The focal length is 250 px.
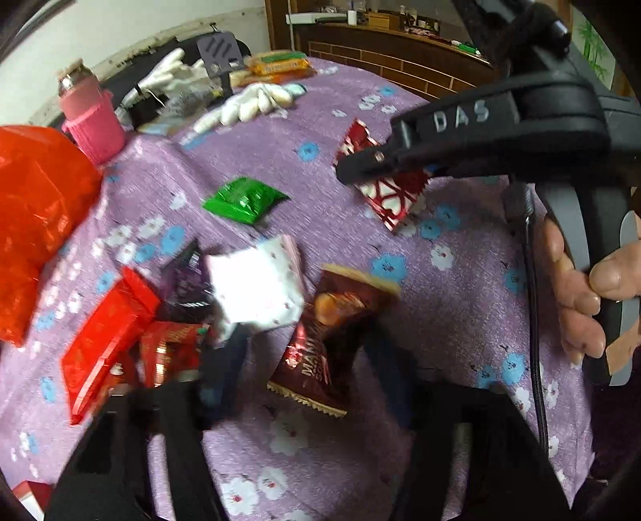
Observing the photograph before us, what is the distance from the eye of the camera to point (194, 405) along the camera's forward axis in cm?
6.7

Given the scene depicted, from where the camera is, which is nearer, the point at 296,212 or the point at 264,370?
the point at 264,370

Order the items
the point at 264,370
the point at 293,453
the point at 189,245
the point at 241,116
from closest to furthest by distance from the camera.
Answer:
the point at 293,453 < the point at 264,370 < the point at 189,245 < the point at 241,116

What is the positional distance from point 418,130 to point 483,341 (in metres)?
0.127

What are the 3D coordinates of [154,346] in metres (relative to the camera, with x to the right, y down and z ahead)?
(-0.077, 0.042, 0.101)

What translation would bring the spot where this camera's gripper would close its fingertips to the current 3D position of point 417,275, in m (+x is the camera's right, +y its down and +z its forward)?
(0.069, -0.027, 0.015)

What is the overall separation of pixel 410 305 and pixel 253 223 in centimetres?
11.5

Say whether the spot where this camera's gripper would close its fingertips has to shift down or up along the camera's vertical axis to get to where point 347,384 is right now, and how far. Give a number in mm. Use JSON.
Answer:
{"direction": "down", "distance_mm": 26}

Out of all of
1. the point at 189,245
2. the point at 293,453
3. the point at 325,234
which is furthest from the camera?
the point at 325,234

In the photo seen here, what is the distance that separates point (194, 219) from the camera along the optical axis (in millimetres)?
178

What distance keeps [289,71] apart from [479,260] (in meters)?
0.385

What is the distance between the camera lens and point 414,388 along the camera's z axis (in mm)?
69

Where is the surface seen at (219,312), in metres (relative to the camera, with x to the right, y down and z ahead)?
(-0.049, 0.027, 0.128)

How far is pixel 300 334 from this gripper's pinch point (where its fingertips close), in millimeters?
18

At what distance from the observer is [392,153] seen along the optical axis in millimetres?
106

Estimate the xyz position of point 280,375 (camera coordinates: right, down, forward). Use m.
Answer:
(-0.013, 0.052, 0.106)

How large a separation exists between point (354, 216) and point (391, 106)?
7.99 inches

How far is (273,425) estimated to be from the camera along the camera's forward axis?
0.105 metres

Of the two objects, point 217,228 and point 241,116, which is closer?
point 217,228

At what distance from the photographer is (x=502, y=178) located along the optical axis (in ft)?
0.629

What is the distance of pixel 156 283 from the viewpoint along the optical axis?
15.0 cm

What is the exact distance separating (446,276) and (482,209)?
0.086m

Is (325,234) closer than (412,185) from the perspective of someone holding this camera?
No

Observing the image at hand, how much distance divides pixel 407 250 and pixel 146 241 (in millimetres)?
199

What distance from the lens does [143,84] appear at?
26.3cm

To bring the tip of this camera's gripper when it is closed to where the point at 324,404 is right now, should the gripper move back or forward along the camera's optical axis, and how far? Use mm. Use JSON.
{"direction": "back", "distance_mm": 30}

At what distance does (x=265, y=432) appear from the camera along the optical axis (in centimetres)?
10.3
